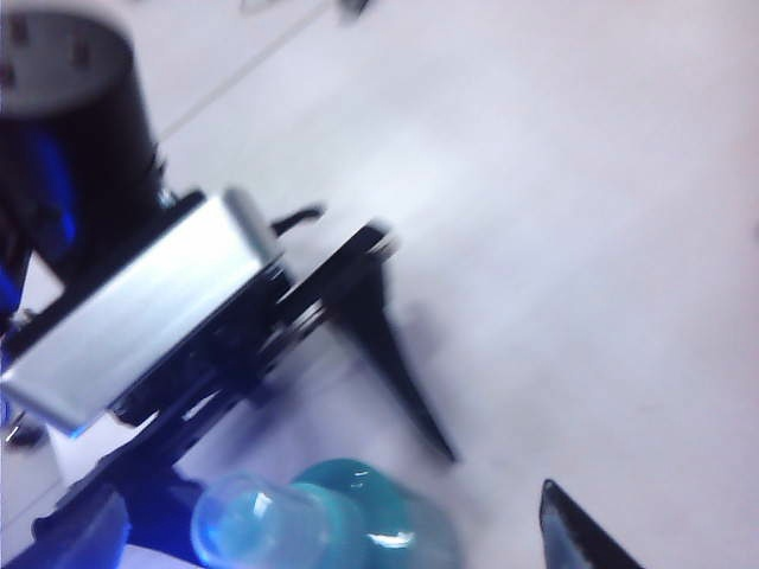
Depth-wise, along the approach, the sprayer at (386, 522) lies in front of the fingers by 1.3 inches.
